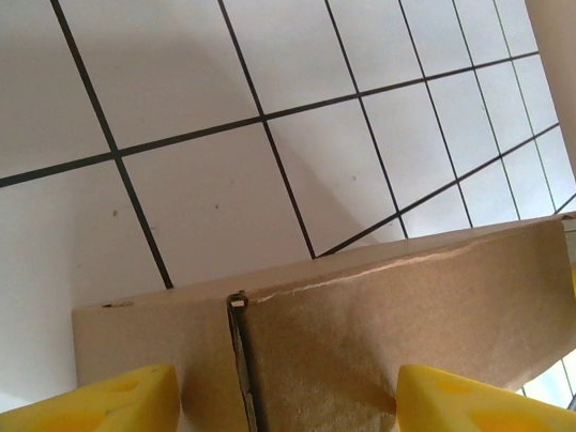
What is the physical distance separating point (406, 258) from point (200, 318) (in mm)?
52

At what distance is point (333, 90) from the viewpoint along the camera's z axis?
0.321 metres

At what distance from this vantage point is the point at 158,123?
232mm

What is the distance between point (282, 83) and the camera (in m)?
0.291

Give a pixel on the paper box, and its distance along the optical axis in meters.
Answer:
[365,336], 0.091 meters

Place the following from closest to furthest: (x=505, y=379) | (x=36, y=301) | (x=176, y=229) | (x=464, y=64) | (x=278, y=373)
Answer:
1. (x=278, y=373)
2. (x=505, y=379)
3. (x=36, y=301)
4. (x=176, y=229)
5. (x=464, y=64)

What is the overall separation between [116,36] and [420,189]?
0.860ft

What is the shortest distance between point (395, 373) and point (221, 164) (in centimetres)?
18.3

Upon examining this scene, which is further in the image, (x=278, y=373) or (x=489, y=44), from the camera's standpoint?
(x=489, y=44)

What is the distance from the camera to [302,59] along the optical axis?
306mm

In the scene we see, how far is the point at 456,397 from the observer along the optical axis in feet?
0.243

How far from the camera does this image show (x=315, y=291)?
0.085 metres

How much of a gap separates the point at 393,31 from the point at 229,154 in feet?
0.717

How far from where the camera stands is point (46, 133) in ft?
0.645

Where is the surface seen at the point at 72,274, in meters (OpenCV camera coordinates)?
(-0.101, 0.027, 0.194)

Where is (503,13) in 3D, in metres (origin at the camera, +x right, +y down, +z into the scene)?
(0.264, -0.248, 0.530)

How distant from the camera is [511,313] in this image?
127 millimetres

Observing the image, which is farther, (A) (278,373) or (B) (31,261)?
(B) (31,261)
